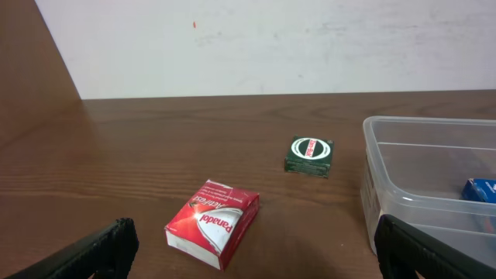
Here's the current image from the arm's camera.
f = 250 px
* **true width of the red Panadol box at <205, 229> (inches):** 2.8
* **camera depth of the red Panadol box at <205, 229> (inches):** 9.9
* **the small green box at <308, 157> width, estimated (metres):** 0.060
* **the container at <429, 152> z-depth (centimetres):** 30.3
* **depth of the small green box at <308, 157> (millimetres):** 352
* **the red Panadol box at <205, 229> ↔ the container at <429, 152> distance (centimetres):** 27.8
